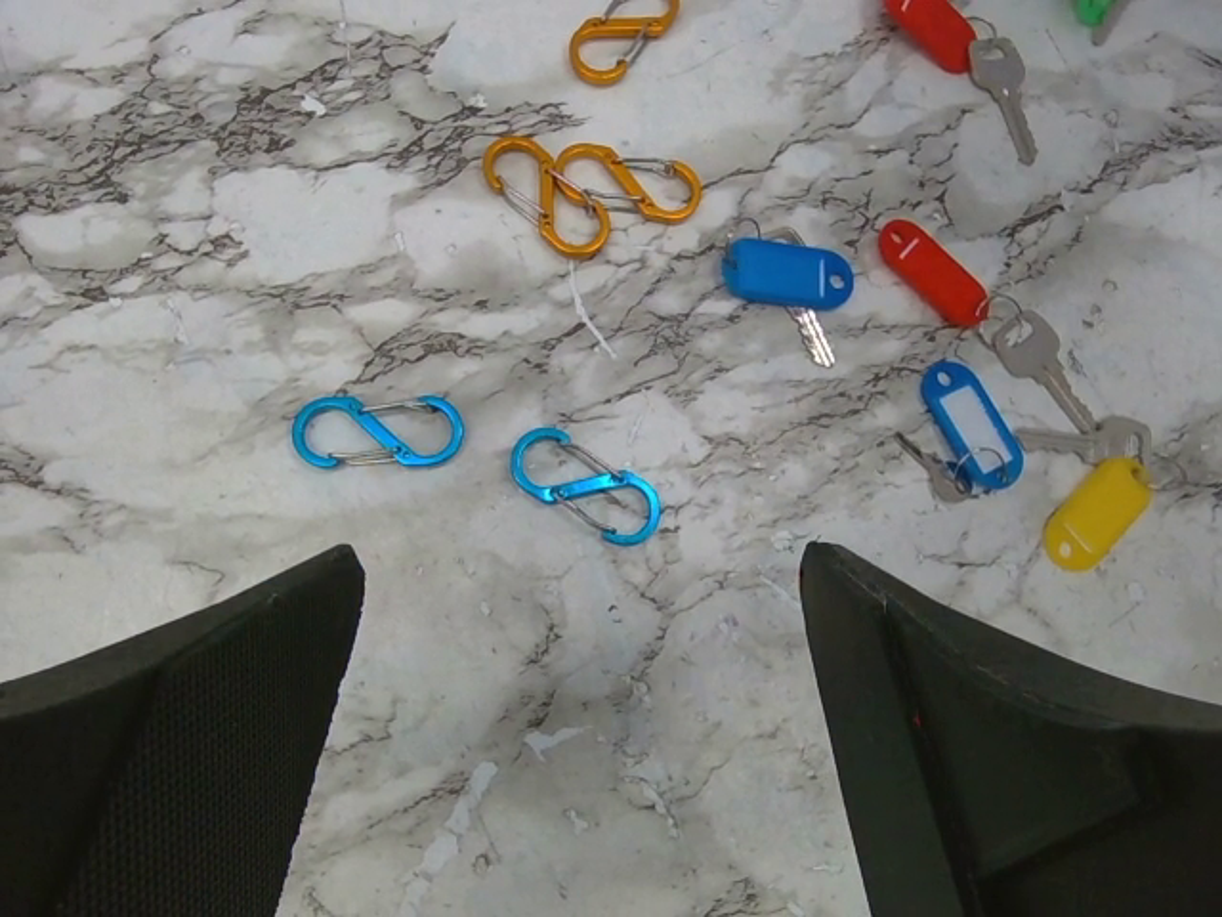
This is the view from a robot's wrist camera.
(1) Would the silver key at (x=999, y=71) have to shift left in the image to move horizontally toward the blue clip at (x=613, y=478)?
Solution: yes
(2) In standard image pixel coordinates, would the check x(the blue tag at (x=766, y=272)) < x(the silver key at (x=999, y=71)) pass?
Solution: yes
(3) Rotate this image 180 degrees: would the blue clip then appear higher than the silver key at (x=999, y=71)?
Solution: yes
